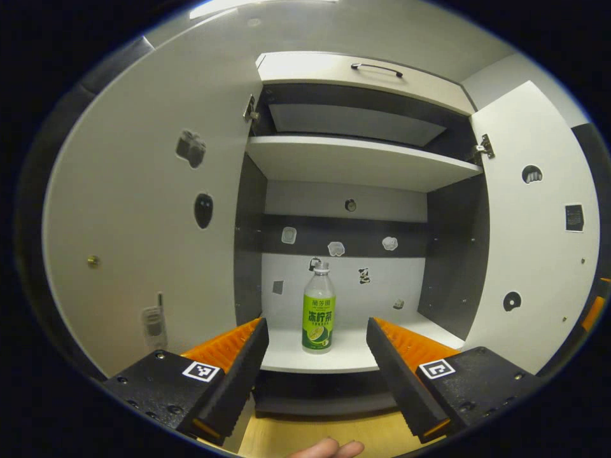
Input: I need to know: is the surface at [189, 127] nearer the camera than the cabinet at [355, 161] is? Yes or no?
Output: Yes.
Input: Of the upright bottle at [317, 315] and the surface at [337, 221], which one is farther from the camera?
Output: The surface at [337, 221].
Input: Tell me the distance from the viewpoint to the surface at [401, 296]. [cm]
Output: 51.5 centimeters.
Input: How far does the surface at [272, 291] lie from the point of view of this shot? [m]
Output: 0.517 meters.
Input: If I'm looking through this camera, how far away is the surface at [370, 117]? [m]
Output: 0.421 meters.
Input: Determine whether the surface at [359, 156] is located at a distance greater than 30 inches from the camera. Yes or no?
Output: No.
